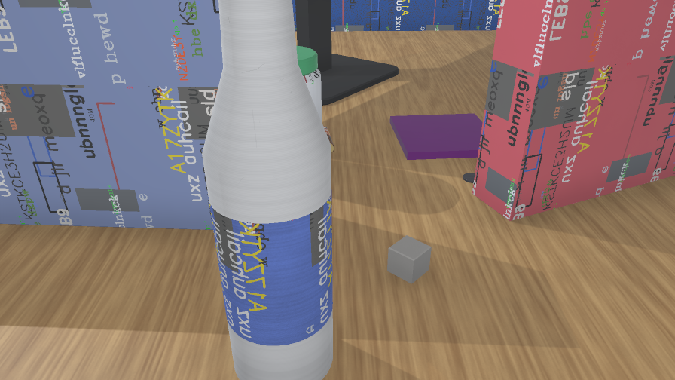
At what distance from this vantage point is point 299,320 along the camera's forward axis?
250 mm

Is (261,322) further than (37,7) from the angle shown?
No

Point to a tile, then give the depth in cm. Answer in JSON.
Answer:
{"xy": [438, 136], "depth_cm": 57.0}

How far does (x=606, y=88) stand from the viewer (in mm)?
401

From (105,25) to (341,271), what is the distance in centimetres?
24.0

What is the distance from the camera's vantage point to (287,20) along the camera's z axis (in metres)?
0.197

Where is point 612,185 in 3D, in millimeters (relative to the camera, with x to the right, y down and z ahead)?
(259, -4, 465)

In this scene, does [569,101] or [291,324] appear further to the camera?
[569,101]

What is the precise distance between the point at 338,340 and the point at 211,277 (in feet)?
0.368

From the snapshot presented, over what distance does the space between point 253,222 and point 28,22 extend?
0.825 ft

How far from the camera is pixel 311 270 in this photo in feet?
0.786

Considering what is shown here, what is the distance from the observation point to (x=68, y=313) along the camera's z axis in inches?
13.06

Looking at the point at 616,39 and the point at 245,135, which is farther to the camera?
the point at 616,39

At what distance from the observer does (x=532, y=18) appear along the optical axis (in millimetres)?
360

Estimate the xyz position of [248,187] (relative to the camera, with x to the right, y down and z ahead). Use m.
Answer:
(-0.038, -0.001, 0.209)

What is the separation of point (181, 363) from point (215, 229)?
0.359 ft

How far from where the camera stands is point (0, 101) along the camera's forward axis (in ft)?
1.215

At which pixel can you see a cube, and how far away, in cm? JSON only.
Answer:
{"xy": [409, 258], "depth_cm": 34.8}

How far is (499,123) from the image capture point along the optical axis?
41.6cm
